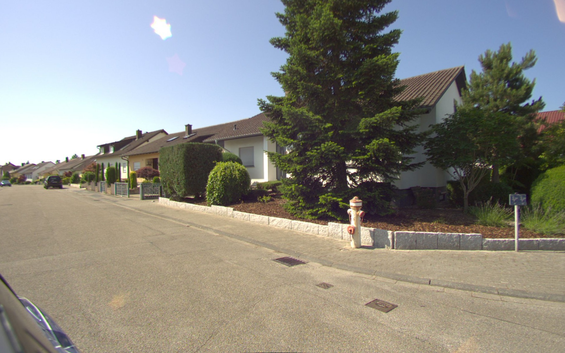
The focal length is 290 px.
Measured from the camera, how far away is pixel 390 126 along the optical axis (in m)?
7.70

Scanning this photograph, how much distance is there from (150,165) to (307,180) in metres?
28.8

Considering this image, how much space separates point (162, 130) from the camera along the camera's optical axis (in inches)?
1902

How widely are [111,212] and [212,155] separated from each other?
5.24 meters

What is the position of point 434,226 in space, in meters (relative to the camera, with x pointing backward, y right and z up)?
(-6.83, 3.65, -1.15)

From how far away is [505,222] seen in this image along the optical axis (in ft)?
22.8

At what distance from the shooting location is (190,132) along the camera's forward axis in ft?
109

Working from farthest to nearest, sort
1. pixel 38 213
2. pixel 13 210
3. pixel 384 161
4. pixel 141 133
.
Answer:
pixel 141 133 → pixel 13 210 → pixel 38 213 → pixel 384 161

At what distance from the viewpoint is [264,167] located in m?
17.0

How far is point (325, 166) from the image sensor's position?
26.5 feet

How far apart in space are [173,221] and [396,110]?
8311 mm

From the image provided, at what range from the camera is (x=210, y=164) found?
14.3 meters

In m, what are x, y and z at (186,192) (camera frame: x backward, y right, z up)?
(-13.62, -4.25, -0.77)

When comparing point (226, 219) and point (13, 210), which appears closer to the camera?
point (226, 219)

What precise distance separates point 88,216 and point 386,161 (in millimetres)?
11403

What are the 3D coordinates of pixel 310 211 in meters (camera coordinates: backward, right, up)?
(-8.92, 0.98, -1.07)

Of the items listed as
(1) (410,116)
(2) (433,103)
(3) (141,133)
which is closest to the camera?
(1) (410,116)

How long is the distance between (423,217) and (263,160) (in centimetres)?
1096

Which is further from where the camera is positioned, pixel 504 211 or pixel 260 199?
pixel 260 199

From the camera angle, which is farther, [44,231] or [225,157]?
[225,157]

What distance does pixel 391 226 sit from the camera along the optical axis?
6963mm

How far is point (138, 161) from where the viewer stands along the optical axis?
3424 centimetres

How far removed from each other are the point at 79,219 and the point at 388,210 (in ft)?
36.6
